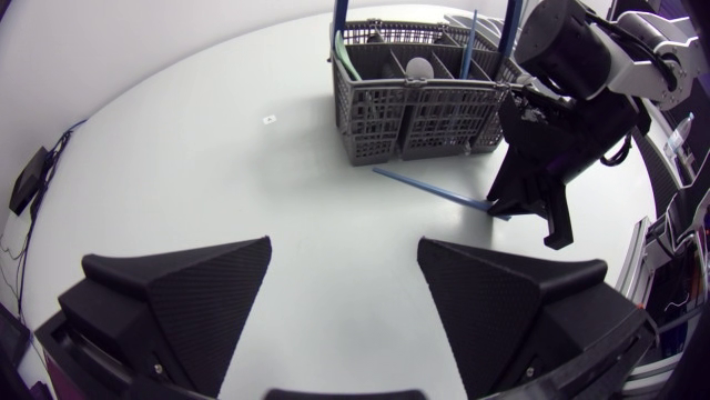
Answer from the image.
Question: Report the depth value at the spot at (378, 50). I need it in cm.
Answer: 24 centimetres.

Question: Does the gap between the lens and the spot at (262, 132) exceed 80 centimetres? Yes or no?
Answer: No.

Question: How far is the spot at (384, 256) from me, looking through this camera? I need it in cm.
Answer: 24 centimetres.

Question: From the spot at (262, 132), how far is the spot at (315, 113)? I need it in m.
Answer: 0.08 metres.

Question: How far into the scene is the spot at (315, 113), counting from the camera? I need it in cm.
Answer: 35 centimetres.

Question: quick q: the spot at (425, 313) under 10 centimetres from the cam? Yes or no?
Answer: No.

